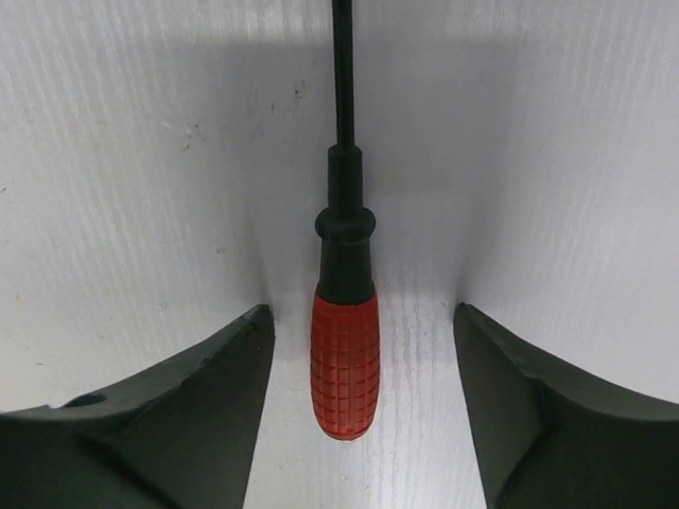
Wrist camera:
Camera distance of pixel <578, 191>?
0.12 m
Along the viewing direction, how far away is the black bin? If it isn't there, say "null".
null
